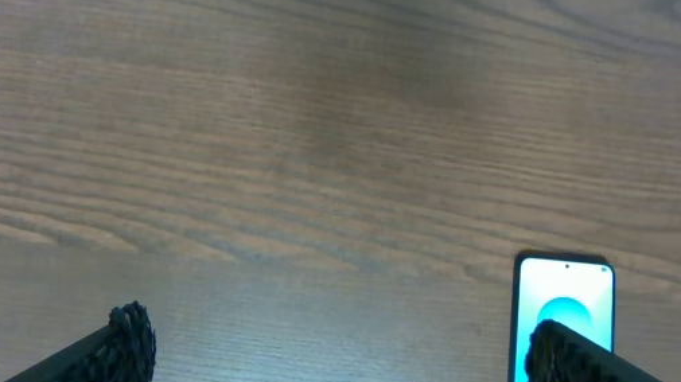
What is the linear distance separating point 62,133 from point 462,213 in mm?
310

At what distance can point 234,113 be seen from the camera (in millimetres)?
338

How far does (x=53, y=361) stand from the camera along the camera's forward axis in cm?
7.4

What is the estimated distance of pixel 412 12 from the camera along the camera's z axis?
358mm

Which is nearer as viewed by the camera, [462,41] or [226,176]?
[226,176]

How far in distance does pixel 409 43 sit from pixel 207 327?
0.268 meters

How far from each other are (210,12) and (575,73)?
0.987 ft

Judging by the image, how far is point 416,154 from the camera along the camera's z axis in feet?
1.120

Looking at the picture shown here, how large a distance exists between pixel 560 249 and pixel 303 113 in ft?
0.740

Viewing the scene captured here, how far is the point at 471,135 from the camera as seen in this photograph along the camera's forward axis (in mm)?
346

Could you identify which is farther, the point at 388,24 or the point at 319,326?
the point at 388,24

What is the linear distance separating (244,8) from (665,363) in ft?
1.406

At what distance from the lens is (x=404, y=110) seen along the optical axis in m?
0.346

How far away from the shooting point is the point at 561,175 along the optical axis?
0.346m

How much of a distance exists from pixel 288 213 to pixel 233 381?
0.416 feet

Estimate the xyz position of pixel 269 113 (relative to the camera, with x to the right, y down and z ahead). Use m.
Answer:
(-0.055, -0.060, 0.339)

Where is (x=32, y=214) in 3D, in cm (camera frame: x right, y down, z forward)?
(-22.6, 1.7, 31.9)

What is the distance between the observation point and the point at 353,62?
0.349m

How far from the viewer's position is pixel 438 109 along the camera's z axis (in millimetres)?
348

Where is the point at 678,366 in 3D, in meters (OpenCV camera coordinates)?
(0.259, 0.134, 0.330)

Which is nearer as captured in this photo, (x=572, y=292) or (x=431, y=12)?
(x=572, y=292)
